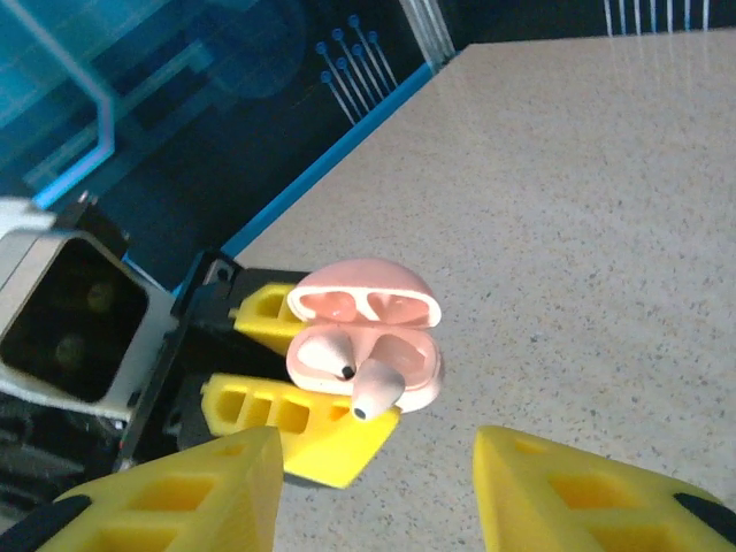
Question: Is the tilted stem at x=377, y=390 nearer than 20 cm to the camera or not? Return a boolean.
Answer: true

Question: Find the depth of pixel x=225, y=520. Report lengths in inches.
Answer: 2.4

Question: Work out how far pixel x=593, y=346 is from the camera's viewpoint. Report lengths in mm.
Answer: 325

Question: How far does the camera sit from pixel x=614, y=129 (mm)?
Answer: 462

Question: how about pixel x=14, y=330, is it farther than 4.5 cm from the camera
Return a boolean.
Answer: true

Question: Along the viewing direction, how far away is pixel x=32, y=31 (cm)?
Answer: 53.1

